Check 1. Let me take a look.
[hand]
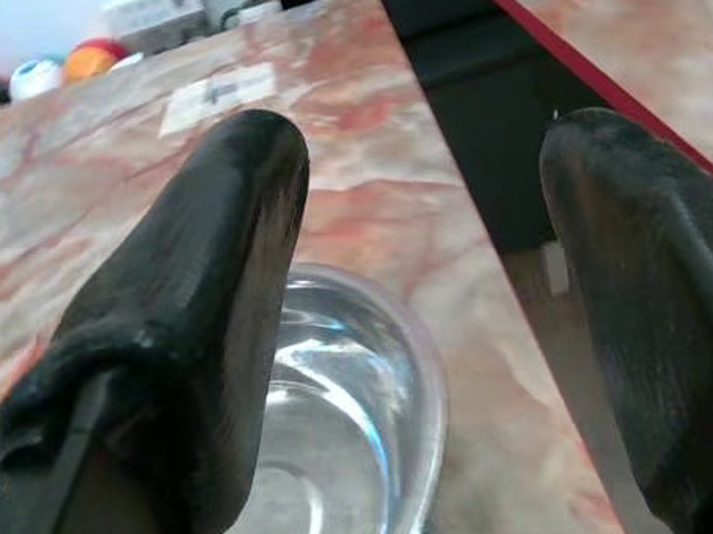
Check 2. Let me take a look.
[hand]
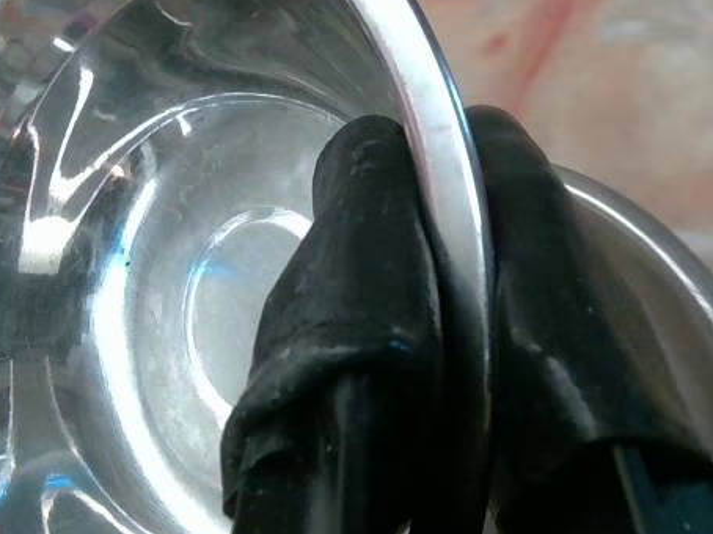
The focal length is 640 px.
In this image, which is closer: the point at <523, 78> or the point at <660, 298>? the point at <660, 298>
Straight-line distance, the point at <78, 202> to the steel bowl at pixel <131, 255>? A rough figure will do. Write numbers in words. seventeen millimetres
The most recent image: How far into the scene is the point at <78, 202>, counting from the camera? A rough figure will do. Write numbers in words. one hundred forty-nine millimetres
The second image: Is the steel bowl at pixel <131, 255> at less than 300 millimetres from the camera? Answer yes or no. yes
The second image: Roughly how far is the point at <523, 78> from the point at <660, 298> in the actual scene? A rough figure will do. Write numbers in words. one hundred twenty-nine millimetres
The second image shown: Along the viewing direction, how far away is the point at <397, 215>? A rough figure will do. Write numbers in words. sixty-one millimetres
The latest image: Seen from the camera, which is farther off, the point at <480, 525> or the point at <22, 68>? the point at <22, 68>
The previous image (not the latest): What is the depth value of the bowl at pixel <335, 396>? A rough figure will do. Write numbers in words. two hundred twenty-four millimetres
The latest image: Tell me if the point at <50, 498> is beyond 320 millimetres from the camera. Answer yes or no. no
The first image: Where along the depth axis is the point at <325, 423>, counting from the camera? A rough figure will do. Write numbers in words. two hundred nineteen millimetres
